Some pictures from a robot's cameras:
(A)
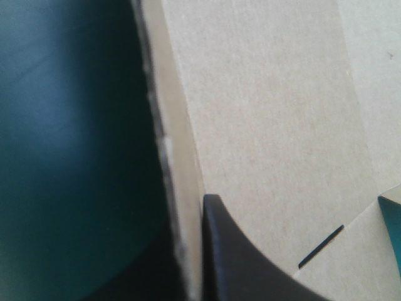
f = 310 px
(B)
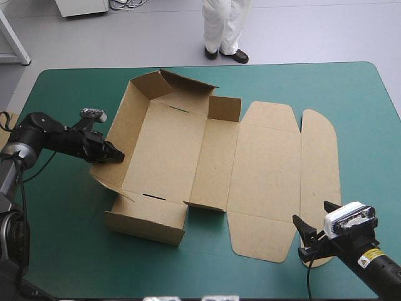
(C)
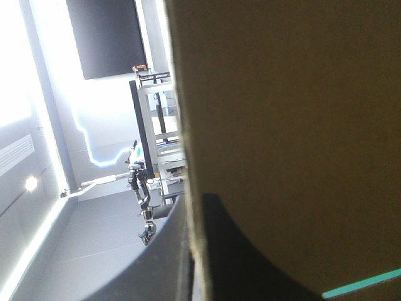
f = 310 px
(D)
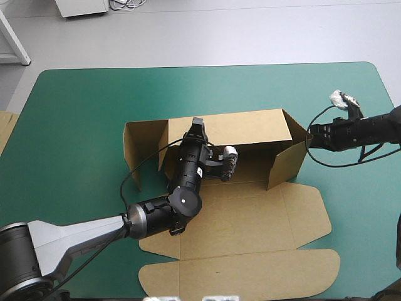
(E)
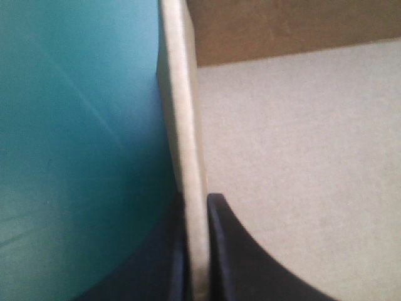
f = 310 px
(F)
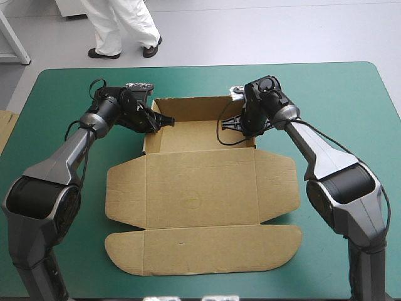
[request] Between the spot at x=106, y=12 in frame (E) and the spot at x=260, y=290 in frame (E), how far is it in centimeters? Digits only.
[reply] 15.0
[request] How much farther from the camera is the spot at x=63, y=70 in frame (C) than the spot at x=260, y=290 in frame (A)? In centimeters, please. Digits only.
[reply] 421.8
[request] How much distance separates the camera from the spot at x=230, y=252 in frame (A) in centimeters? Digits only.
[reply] 7.7
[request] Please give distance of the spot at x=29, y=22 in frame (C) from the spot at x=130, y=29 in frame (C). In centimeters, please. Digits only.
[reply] 132.6
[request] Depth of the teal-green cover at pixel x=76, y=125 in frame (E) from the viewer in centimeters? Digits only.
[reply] 16.2
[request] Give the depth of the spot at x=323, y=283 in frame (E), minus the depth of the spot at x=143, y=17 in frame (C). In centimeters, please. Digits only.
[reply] -353.5
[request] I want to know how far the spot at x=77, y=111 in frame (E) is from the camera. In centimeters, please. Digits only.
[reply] 16.2
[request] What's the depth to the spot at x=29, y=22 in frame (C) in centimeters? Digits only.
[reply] 402.8
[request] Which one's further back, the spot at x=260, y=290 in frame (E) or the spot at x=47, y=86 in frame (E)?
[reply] spot at x=47, y=86 in frame (E)
